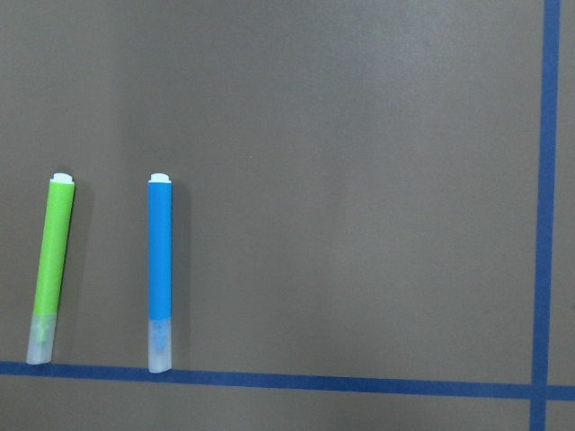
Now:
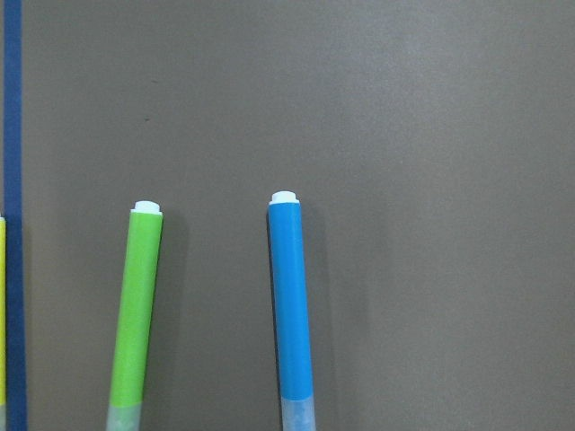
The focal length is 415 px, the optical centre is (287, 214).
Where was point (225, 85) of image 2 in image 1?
[126, 88]
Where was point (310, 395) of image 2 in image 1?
[167, 317]
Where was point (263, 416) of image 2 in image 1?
[139, 330]
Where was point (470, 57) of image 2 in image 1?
[310, 78]
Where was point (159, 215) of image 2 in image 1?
[71, 184]
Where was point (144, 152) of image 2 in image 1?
[65, 135]
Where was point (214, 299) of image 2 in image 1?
[110, 247]
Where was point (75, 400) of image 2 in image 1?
[13, 309]
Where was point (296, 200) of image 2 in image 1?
[169, 181]
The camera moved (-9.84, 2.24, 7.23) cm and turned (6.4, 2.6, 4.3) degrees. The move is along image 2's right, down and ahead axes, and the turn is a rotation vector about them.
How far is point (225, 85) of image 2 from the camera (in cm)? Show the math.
Same point in image 1: (126, 88)
Lens distortion: small
Without the rotation = (126, 88) rotated by (-6.4, -2.6, -4.3) degrees = (101, 148)
Disparity in x = 101 - 225 = -124 px
Pixels from centre = 101 - 287 = -186 px
Depth = (focal length * move right - pixels from centre * move ahead) / disparity = (415 * (-9.84) - (-186) * 7.23) / (-124) = (-4083.6 - (-1344.78)) / (-124) = -2738.82 / (-124) = 22.1 cm
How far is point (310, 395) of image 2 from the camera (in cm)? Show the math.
Same point in image 1: (167, 317)
Lens distortion: small
Without the rotation = (167, 317) rotated by (-6.4, -2.6, -4.3) degrees = (152, 380)
Disparity in x = 152 - 310 = -158 px
Pixels from centre = 152 - 287 = -135 px
Depth = (focal length * move right - pixels from centre * move ahead) / disparity = (415 * (-9.84) - (-135) * 7.23) / (-158) = (-4083.6 - (-976.05)) / (-158) = -3107.55 / (-158) = 19.7 cm
